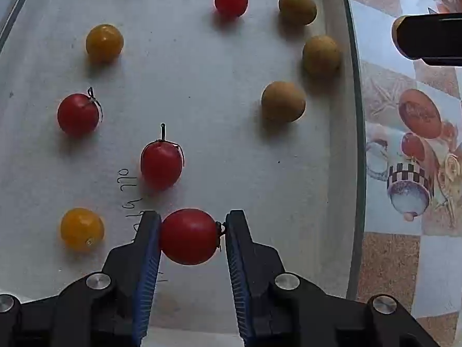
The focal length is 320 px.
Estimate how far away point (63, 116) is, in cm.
15.5
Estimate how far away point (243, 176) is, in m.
0.175
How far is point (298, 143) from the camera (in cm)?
18.6
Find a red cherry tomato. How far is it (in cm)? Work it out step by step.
Location: (189, 233)
Edges: (189, 208), (189, 264)
Span in the image = 264 - 208 = 56 px
Physical span: about 2.2 cm
Distance = focal length * physical span / span in the image = 320 * 2.2 / 56 = 12.6 cm
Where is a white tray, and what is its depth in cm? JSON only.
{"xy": [189, 73], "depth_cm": 19.0}
